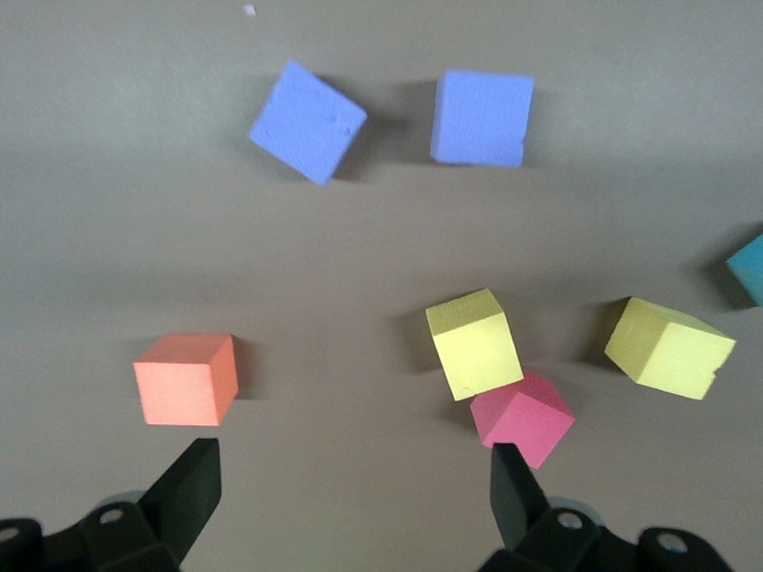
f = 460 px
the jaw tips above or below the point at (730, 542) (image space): Above.
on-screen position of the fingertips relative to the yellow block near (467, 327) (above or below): Below.
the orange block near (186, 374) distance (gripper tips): 26.2cm.
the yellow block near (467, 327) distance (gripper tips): 21.7cm.
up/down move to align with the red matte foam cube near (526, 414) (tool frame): Down: 6.2cm.
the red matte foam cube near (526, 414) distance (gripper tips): 26.5cm.
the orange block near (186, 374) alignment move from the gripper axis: Left: 15.3cm and down: 2.5cm.
